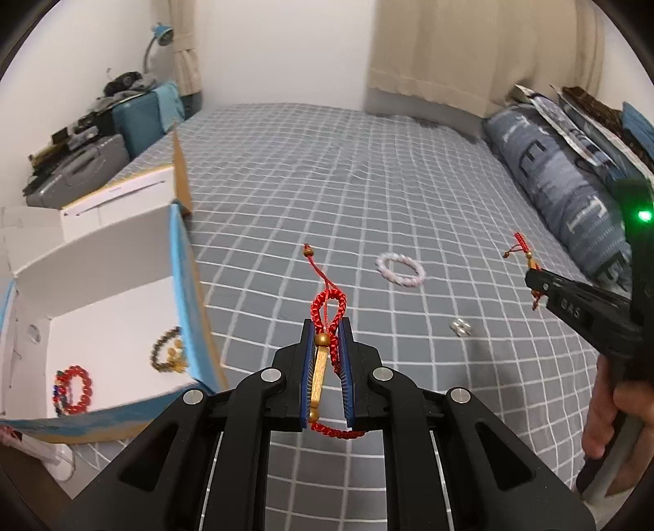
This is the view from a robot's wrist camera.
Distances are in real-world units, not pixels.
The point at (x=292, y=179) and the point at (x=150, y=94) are 85.4 cm apart.
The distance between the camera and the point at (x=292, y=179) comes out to 58.6 cm.
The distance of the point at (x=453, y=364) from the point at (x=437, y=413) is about 25.5 cm.
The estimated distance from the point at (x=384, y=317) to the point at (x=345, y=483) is 20.9 cm.
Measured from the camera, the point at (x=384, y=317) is 31.6 cm away.
